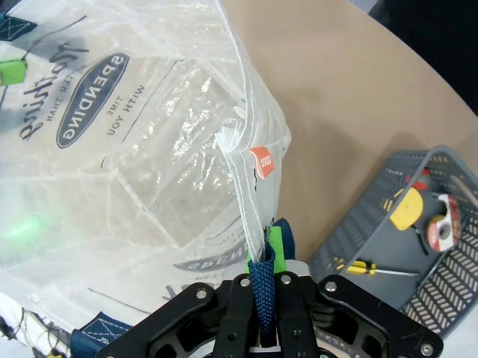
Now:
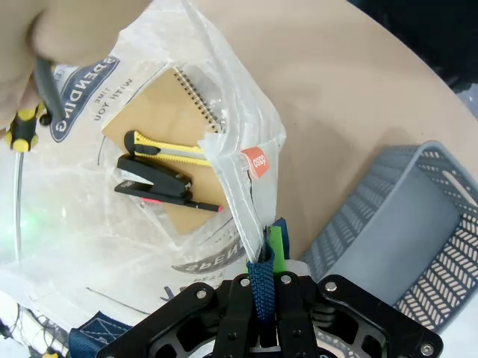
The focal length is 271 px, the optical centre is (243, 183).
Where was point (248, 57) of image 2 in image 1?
[257, 62]
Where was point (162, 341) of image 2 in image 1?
on the gripper
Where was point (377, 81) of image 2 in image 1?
[385, 86]
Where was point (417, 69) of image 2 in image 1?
[424, 74]
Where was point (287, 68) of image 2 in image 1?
[296, 73]
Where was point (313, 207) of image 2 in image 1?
[321, 211]
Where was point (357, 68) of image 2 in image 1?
[365, 73]
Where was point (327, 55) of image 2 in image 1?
[335, 60]
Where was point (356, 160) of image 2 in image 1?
[364, 165]
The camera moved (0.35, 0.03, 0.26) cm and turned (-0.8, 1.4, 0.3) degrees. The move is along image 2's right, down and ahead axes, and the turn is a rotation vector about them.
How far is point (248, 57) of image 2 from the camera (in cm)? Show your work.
Same point in image 1: (257, 62)
Lens distortion: too large to triangulate
Depth by eye ≈ 35.9 cm
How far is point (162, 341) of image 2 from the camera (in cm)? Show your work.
Same point in image 1: it moves with the camera, so can't triangulate
Depth by eye ≈ 7.8 cm
